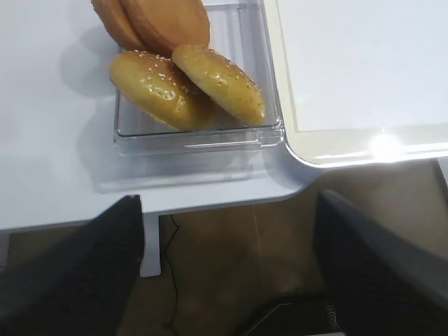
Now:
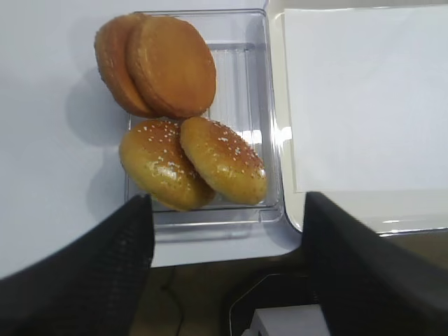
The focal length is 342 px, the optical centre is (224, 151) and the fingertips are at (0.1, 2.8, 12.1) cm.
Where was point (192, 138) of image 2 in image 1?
[183, 51]
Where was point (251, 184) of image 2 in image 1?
[247, 93]
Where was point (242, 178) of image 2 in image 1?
[237, 84]
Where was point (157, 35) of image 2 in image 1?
out of view
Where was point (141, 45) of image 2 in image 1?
out of view
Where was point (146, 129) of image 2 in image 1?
[137, 51]
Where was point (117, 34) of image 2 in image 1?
out of view
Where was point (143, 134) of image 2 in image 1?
[134, 53]
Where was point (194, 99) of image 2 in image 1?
[187, 39]
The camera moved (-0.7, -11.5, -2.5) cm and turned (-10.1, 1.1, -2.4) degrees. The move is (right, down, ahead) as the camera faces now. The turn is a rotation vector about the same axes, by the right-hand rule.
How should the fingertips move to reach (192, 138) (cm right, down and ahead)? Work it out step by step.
Same point in image 1: (183, 51)
Lens distortion: small
Without the rotation = (183, 51) rotated by (10.1, -1.1, 2.4) degrees = (179, -21)
Shift in y = -21 - 138 = -159 px
Pixels from centre = -21 - 151 = -172 px
Depth = (focal length · move down - pixels from centre · move ahead) / shift = (342 · (-11.5) - (-172) · (-2.5)) / (-159) = (-3933 - 430) / (-159) = -4363 / (-159) = 27.4 cm
Right of the camera = (x - centre x) · depth / focal length = (192 - 224) · 27.4 / 342 = -2.6 cm
Down from the camera = (y - centre y) · depth / focal length = (138 - 151) · 27.4 / 342 = -1.0 cm
Offset = (right, down, depth) - fingertips = (-2.6, -1.0, 27.4) - (0.1, 2.8, 12.1) = (-2.7, -3.8, 15.3) cm
Between the fingers? no
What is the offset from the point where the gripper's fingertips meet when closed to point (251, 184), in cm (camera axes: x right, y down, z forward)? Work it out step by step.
Same point in image 1: (247, 93)
Lens distortion: small
Without the rotation = (247, 93) rotated by (10.1, -1.1, 2.4) degrees = (245, 29)
Shift in y = 29 - 184 = -155 px
Pixels from centre = 29 - 151 = -122 px
Depth = (focal length · move down - pixels from centre · move ahead) / shift = (342 · (-11.5) - (-122) · (-2.5)) / (-155) = (-3933 - 305) / (-155) = -4238 / (-155) = 27.3 cm
Right of the camera = (x - centre x) · depth / focal length = (251 - 224) · 27.3 / 342 = 2.2 cm
Down from the camera = (y - centre y) · depth / focal length = (184 - 151) · 27.3 / 342 = 2.6 cm
Offset = (right, down, depth) - fingertips = (2.2, 2.6, 27.3) - (0.1, 2.8, 12.1) = (2.1, -0.2, 15.2) cm
Between the fingers? no
